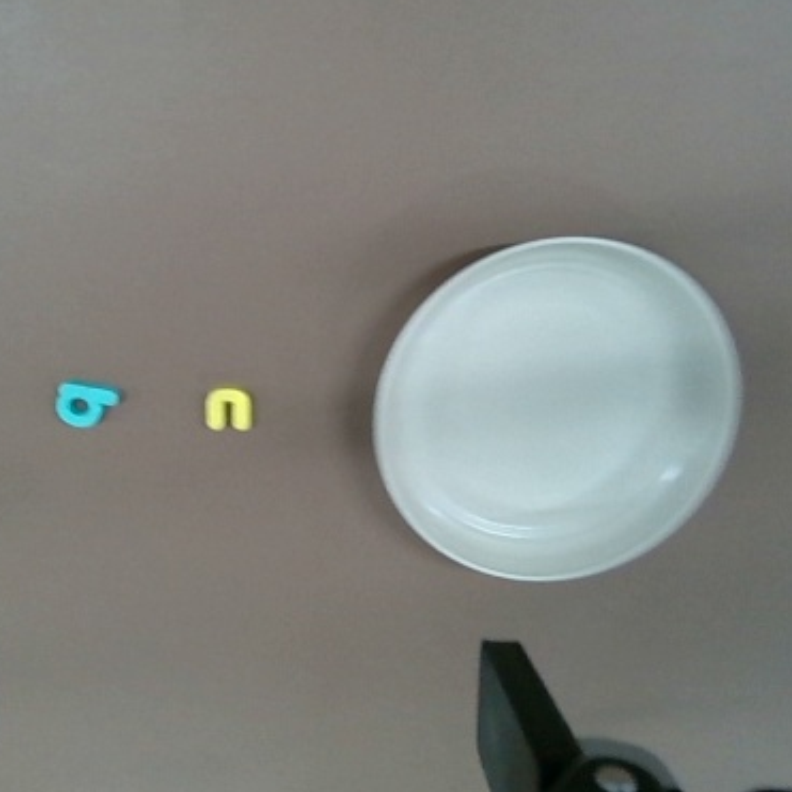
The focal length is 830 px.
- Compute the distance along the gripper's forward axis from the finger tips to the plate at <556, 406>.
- I'd say 0.303 m.
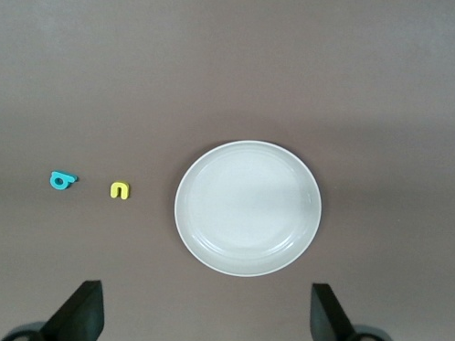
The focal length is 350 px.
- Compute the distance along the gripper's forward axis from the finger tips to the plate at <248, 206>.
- I'd say 0.330 m.
